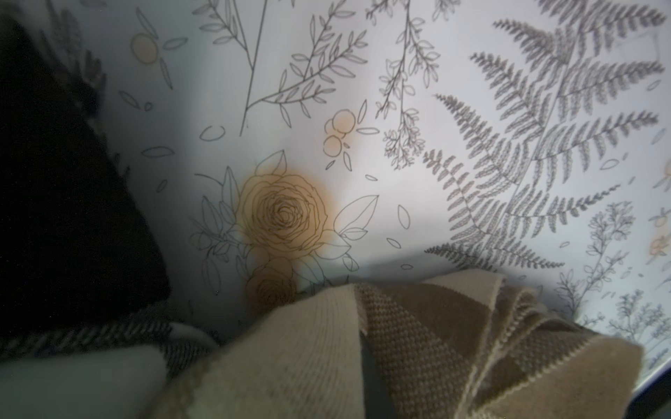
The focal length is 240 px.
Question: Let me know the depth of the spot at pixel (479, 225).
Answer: 12.0cm

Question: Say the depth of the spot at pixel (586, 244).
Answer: 12.6cm

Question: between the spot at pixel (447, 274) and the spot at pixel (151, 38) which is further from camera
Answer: the spot at pixel (447, 274)

